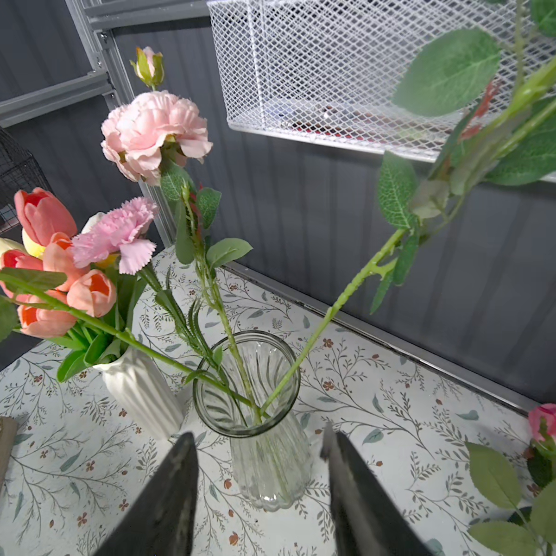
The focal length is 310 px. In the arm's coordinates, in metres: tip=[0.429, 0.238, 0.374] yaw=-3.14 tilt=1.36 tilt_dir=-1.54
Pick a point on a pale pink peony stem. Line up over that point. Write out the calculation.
Pale pink peony stem: pixel (155, 132)
Spot straight below the gripper: below the image
Error right in the image ≈ -0.088 m
Error up in the image ≈ 0.219 m
Image right, in the arm's axes = (cos(yaw), sin(yaw)) = (cos(-3.14), sin(-3.14)) = (-1.000, -0.002)
Image up, in the arm's axes = (-sin(yaw), cos(yaw)) = (0.002, -1.000)
Move = error right × image right + error up × image up = -0.088 × (-1.000, -0.002) + 0.219 × (0.002, -1.000) = (0.088, -0.219) m
Target = tip + move = (0.429, 0.238) + (0.088, -0.219) = (0.517, 0.019) m
Length of the move = √(0.088² + (-0.219)²) = 0.236 m
Already lined up (within 0.02 m)? 0.236 ≥ 0.02, so no
